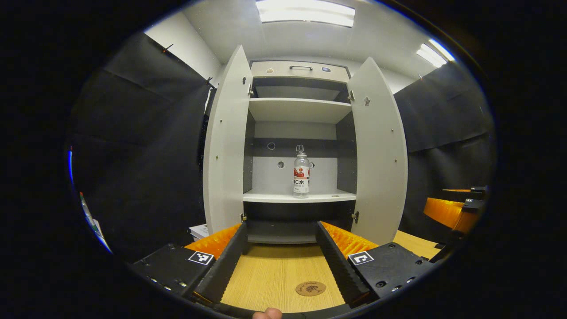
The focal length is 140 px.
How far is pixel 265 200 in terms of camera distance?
1.573ft

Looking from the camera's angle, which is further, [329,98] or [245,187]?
[329,98]

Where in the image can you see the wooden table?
[270,274]

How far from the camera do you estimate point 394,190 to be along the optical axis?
0.934 ft

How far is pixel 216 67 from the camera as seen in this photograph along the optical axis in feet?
4.25

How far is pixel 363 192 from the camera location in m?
0.46

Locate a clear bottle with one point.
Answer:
(301, 173)

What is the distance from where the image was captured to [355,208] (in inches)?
19.45

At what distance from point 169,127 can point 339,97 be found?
3.358ft

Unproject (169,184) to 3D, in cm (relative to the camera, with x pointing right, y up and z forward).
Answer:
(-70.8, -15.9, 67.2)

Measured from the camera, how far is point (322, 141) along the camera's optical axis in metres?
0.77

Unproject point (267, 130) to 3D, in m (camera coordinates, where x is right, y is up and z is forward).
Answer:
(-0.085, 0.202, 0.770)

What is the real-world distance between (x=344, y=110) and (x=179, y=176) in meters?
1.06

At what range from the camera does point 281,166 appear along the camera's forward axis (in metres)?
0.76

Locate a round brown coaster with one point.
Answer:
(310,289)

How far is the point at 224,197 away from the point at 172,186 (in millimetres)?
670

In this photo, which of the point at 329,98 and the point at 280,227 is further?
the point at 329,98

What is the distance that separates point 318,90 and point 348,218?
728mm

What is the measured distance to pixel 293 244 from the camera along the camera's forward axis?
67.4 centimetres

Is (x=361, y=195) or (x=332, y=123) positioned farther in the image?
(x=332, y=123)
